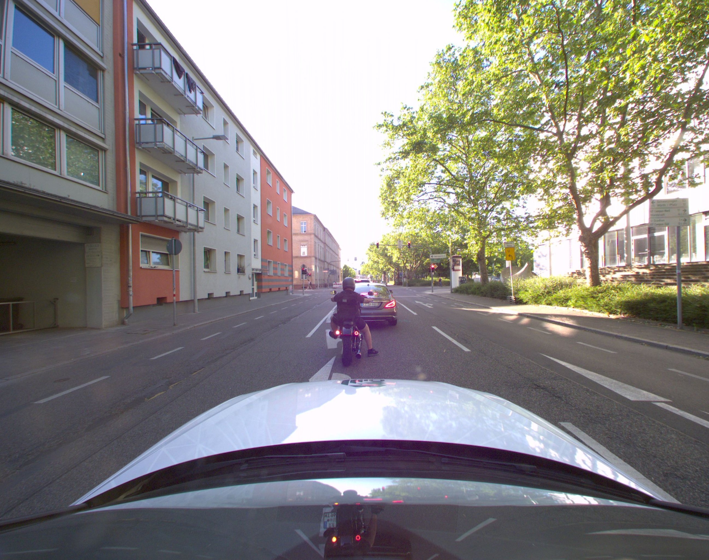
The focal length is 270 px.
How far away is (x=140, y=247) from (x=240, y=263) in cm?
891

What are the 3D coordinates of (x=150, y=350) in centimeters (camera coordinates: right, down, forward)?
(-509, 173, 647)

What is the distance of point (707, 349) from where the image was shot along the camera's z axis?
5.41 meters

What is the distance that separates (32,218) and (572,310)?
1838 centimetres

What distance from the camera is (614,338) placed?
681cm

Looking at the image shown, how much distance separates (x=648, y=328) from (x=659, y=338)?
1276 mm

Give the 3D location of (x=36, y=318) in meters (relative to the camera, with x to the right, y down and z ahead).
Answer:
(-11.06, 1.36, 9.08)

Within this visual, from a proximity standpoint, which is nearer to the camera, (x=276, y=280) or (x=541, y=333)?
(x=541, y=333)

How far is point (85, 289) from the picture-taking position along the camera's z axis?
357 inches

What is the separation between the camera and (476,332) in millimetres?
7648

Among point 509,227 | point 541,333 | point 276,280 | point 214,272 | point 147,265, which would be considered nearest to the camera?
point 541,333

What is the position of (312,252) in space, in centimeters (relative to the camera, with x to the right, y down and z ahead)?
(-864, -463, 4862)

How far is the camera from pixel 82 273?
9.08 metres

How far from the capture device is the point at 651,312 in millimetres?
8131

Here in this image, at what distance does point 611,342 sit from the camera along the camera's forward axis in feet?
21.2

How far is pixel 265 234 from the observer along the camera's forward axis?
76.5 ft

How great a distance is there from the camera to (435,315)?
1112cm

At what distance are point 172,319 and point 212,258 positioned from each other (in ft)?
17.5

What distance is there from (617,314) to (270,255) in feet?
75.6

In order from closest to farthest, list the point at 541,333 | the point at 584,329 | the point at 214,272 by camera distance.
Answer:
the point at 541,333 < the point at 584,329 < the point at 214,272

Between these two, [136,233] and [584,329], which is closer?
[584,329]

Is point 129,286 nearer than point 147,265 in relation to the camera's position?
Yes

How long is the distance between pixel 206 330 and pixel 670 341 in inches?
494
